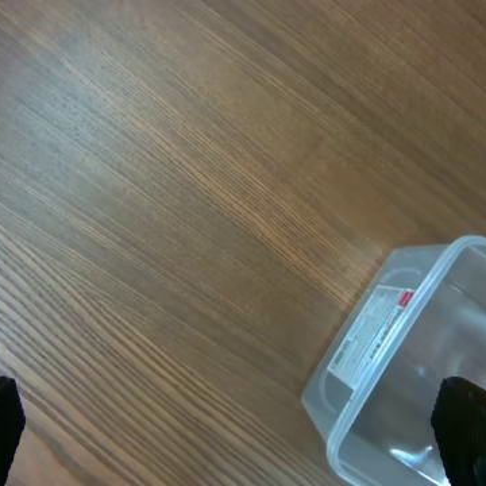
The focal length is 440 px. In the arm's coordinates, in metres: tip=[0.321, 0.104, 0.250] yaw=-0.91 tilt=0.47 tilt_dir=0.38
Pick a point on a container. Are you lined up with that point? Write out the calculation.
Container: at (456, 316)
Where the gripper would land: (185, 282)
Offset right in the picture: about 0.244 m
Offset up in the picture: about -0.031 m
Picture right, in the arm's axes = (cos(yaw), sin(yaw)) = (cos(-0.91), sin(-0.91)) = (0.614, -0.790)
Picture up, in the arm's axes = (-sin(yaw), cos(yaw)) = (0.790, 0.614)
Move = offset right * picture right + offset up * picture up = 0.244 * (0.614, -0.790) + (-0.031) * (0.790, 0.614) = (0.125, -0.212) m
Goal = tip + move = (0.321, 0.104) + (0.125, -0.212) = (0.446, -0.108) m
Distance to move = sqrt(0.125^2 + (-0.212)^2) = 0.246 m
Lined up (within 0.02 m)? 0.246 >= 0.02, so no
